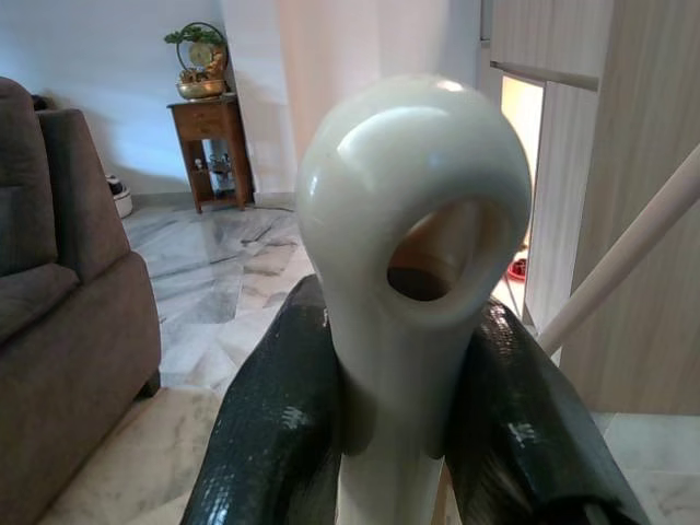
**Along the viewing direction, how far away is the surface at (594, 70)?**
87.3 centimetres.

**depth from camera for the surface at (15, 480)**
83.7 centimetres.

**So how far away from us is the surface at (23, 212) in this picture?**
90.2 centimetres.

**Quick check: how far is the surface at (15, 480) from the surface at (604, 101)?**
132.2 centimetres.

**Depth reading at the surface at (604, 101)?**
84.1 centimetres.

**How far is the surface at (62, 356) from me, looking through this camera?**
92.4 centimetres.

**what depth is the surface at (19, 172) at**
88.8 centimetres.

